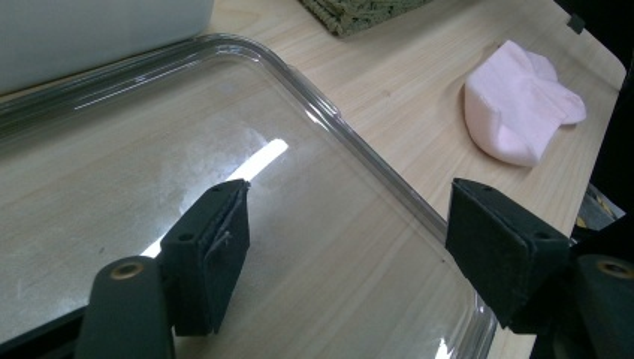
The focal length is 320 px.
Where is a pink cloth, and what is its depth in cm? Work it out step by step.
Pixel: (521, 103)
Opposite edges: (480, 67), (547, 139)
Span in pixels = sqrt((547 - 480)**2 + (139 - 67)**2) = 98 px
Physical span ~ 7.5 cm
Depth = focal length * physical span / span in pixels = 320 * 7.5 / 98 = 24.5 cm
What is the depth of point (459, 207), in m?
0.09
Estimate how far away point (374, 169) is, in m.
0.17
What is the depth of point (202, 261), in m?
0.07
